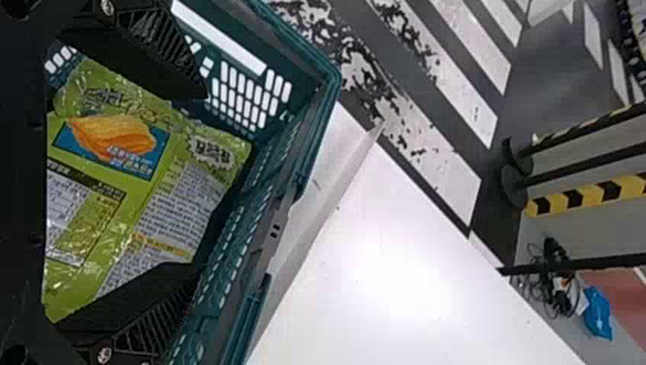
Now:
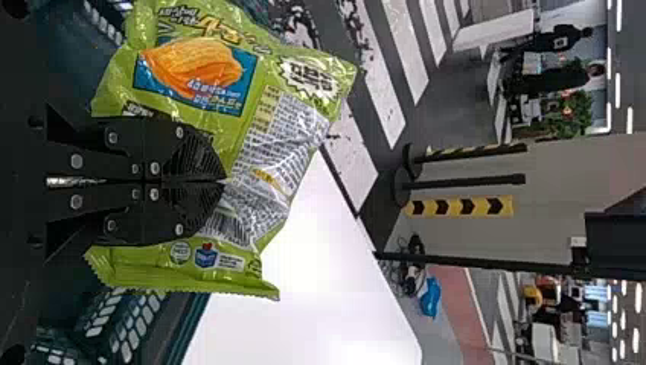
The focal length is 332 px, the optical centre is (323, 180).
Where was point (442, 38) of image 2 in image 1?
[513, 17]
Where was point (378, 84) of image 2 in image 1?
[453, 86]
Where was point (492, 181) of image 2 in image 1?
[636, 151]
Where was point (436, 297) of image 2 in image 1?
[605, 311]
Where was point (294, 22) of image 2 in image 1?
[348, 52]
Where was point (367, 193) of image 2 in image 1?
[474, 203]
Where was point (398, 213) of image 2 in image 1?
[519, 217]
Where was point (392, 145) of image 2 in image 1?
[488, 144]
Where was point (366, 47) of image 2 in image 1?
[428, 53]
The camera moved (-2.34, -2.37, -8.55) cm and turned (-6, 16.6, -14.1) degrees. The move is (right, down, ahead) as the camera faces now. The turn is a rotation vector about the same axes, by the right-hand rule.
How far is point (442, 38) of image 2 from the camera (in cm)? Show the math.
Match in image 1: (513, 17)
Lens distortion: small
Without the rotation = (513, 17) rotated by (6, -16.6, 14.1) degrees = (441, 33)
Parallax in y = 33 - 38 = -5 px, too small to triangulate
Depth by eye ≈ 396.9 cm
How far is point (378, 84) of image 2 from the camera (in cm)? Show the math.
Match in image 1: (453, 86)
Lens distortion: small
Without the rotation = (453, 86) rotated by (6, -16.6, 14.1) degrees = (376, 78)
Parallax in y = 78 - 84 = -6 px, too small to triangulate
Depth by eye ≈ 251.0 cm
